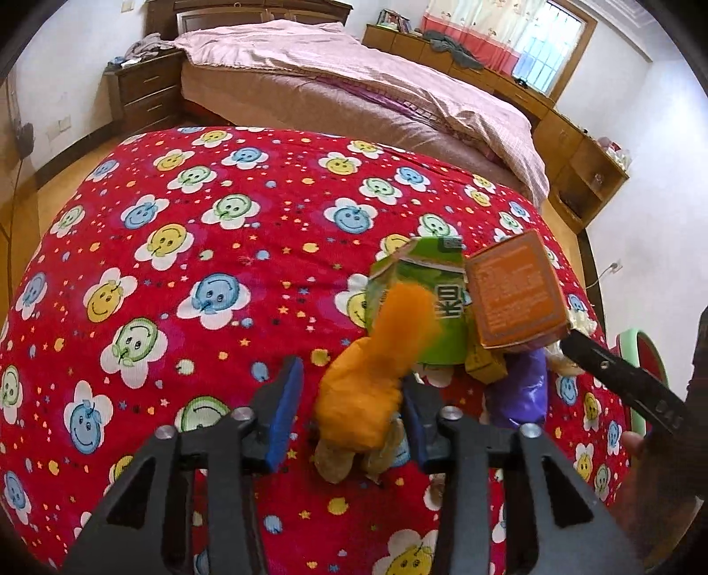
Question: Could you tell me how far apart point column 494, row 93 and point column 560, row 185 really are? Reply in plain English.
Answer: Straight-line distance, point column 494, row 93 to point column 560, row 185: 121.7 cm.

Question: Any idea how far point column 472, row 322 is from point column 165, row 382? Answer in a sentence.
Answer: Measured in 3D, the distance from point column 472, row 322 to point column 165, row 382 is 15.7 cm.

Question: Need depth of point column 494, row 93 from the camera. Tell me briefly.
Answer: The depth at point column 494, row 93 is 202.7 cm.

Question: depth from camera for point column 472, row 322
Answer in a sentence.
Answer: The camera is separated from point column 472, row 322 by 13.2 cm.

Question: Point column 181, row 267 from point column 317, row 515, distance? Answer in a sentence.
Answer: In the real scene, point column 181, row 267 and point column 317, row 515 are separated by 15.2 cm, point to point.

Question: What's the distance from my viewpoint to point column 560, row 185? Answer in a sentence.
Answer: Relative to the camera, point column 560, row 185 sits at a depth of 195.3 cm.

Question: Need the farther of point column 181, row 267 and point column 165, row 382 from the camera. Answer in a sentence.
Answer: Comparing point column 181, row 267 with point column 165, row 382, the object at greater depth is point column 181, row 267.

Question: Distance from camera to point column 387, row 115: does it exceed 46 cm? Yes or no?
Answer: yes

